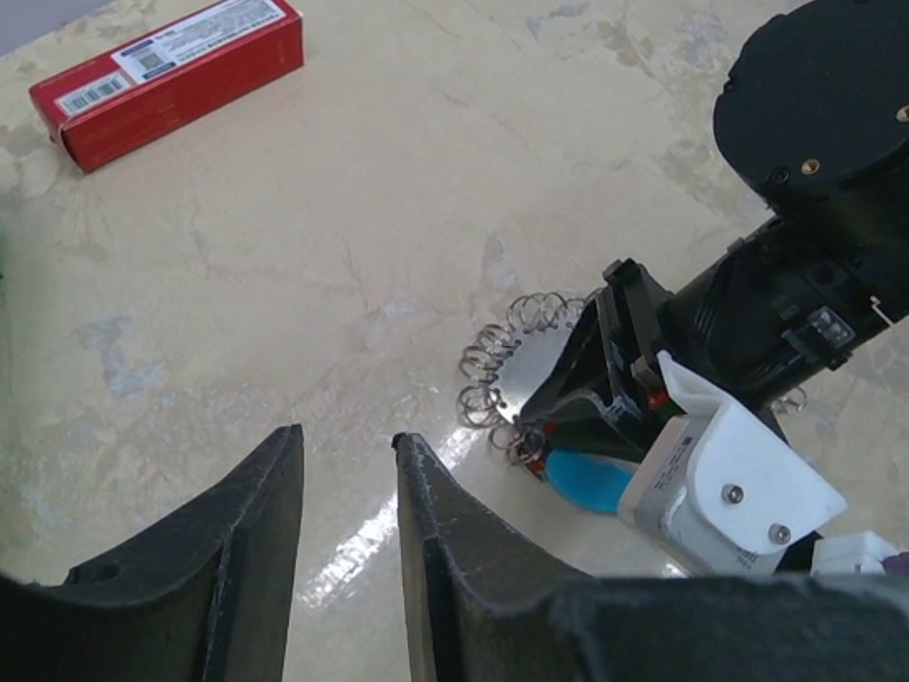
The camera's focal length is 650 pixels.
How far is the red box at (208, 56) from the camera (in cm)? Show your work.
Actual size ≈ 18.8 cm
Opposite edges: (51, 133), (296, 14)
Size in the image = √((296 − 51)² + (133 − 14)²) = 272 px
Distance from the camera = focal length × actual size ÷ size in the image = 650 × 18.8 ÷ 272 = 44.9 cm
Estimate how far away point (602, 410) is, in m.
0.253
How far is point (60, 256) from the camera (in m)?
0.399
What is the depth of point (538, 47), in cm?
53.2
